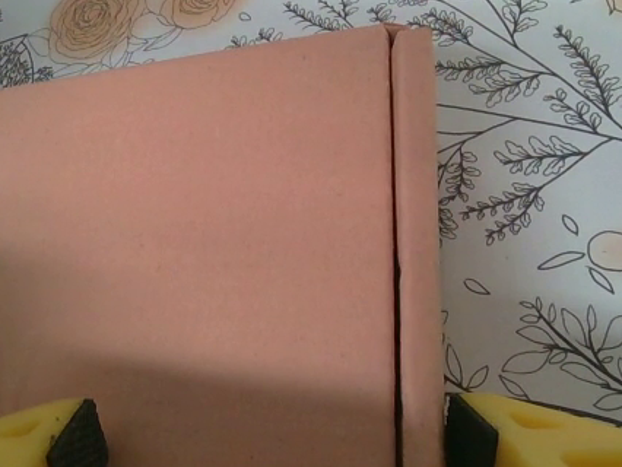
[INFO] remaining end effector advance to the box seen at [132, 251]: 2.3 cm
[INFO] the box seen at [132, 251] up/down from approach axis (gripper frame): 2.0 cm up
[INFO] side shift to align with the box seen at [132, 251]: 2.6 cm to the left
